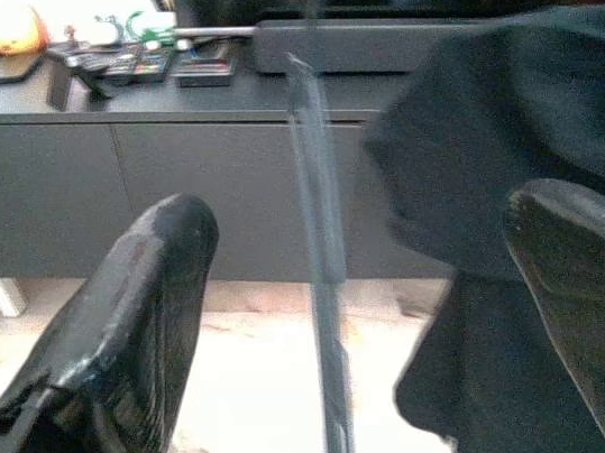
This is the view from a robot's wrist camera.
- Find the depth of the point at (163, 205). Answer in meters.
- 0.085 m
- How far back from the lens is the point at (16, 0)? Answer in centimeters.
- 92.6 cm
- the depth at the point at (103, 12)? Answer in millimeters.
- 970 mm
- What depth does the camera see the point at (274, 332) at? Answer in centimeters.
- 108.3 cm
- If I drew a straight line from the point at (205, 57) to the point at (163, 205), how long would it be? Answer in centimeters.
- 84.1 cm
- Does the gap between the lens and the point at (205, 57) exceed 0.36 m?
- yes
